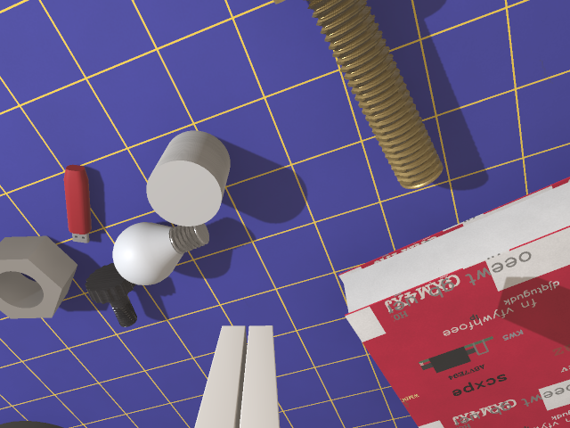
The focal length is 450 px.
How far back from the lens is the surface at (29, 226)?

0.234 metres

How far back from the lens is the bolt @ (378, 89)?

0.169 metres

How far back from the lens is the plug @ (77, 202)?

0.217 metres

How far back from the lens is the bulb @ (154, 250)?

0.210 metres

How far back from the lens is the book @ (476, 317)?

0.221 metres

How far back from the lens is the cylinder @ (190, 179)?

0.182 metres

